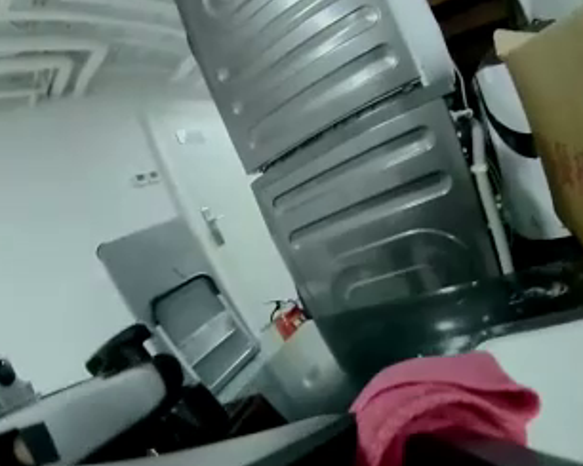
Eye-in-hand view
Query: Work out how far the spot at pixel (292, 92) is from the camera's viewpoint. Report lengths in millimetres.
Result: 627 millimetres
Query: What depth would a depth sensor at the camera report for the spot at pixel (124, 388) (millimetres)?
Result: 117 millimetres
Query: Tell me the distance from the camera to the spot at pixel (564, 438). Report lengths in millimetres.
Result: 87 millimetres
